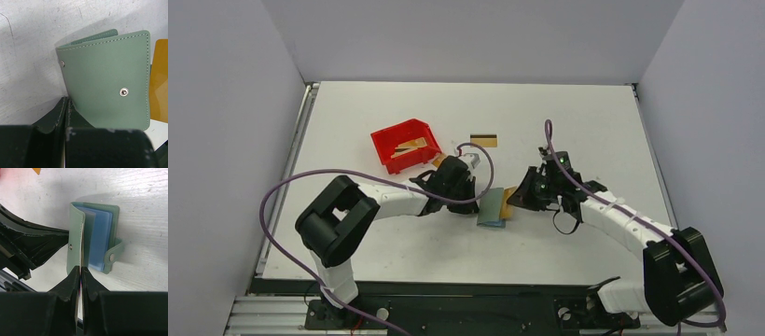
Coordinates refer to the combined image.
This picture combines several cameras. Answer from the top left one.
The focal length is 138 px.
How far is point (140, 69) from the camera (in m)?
0.12
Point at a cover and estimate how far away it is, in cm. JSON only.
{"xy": [107, 77], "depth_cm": 12.4}
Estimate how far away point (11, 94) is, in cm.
12.7
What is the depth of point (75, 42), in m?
0.14
